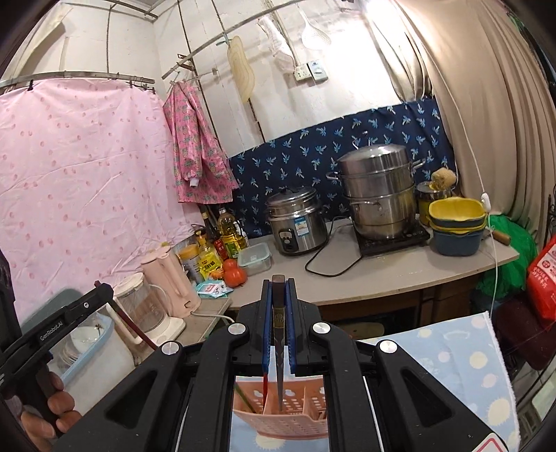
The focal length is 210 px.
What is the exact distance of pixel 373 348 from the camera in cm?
6.6

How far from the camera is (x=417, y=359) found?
33.4cm

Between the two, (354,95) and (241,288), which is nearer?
(241,288)

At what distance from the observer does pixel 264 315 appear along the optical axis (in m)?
0.087

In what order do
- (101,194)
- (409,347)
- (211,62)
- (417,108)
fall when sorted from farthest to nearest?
(211,62) → (417,108) → (101,194) → (409,347)

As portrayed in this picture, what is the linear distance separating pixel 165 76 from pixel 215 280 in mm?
1265

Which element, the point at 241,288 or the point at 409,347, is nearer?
the point at 409,347

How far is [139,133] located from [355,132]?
3.585 ft

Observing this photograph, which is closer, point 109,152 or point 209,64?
point 109,152

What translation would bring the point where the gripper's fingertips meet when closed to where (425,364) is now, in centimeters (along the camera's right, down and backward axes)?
(30.4, 23.7, -18.2)

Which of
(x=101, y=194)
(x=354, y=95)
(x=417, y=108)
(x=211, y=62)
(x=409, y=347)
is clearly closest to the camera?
(x=409, y=347)

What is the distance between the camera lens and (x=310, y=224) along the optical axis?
2.910 ft

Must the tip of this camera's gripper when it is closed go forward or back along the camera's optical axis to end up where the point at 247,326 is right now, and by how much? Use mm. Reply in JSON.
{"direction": "back", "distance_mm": 48}

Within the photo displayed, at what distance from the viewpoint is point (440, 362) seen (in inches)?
11.52

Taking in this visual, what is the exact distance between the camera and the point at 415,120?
2.512 feet

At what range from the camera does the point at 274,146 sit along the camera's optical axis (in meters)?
1.047

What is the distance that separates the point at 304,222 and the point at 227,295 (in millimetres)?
425

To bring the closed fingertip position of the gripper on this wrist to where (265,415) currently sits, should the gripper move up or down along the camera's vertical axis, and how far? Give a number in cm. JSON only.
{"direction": "down", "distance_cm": 22.3}

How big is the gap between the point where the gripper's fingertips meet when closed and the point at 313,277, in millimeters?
644

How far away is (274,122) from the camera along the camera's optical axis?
43.26 inches

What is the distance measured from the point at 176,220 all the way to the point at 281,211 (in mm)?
594

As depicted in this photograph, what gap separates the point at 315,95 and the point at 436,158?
701 mm

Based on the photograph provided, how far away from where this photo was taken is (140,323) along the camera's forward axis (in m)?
0.538

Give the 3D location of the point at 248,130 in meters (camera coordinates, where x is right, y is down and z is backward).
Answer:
(-0.183, -0.606, -1.151)

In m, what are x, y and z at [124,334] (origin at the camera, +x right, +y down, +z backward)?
(-0.478, 0.311, -0.485)

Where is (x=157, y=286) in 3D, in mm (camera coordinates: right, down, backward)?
(-410, 177, -627)

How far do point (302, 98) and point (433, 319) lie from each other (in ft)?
4.125
